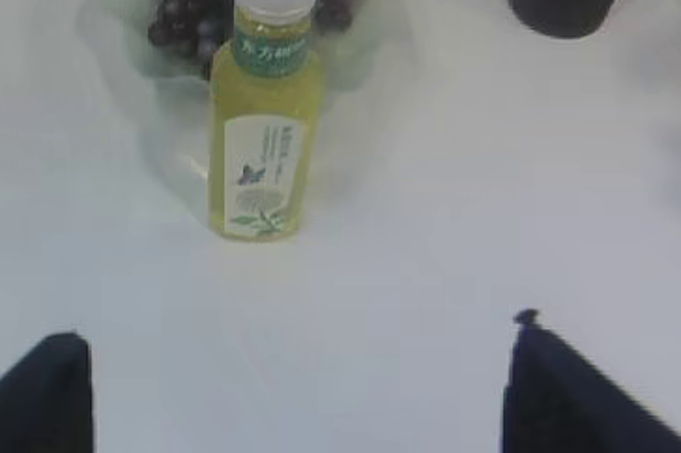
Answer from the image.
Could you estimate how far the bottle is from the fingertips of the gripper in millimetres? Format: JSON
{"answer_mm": 365}
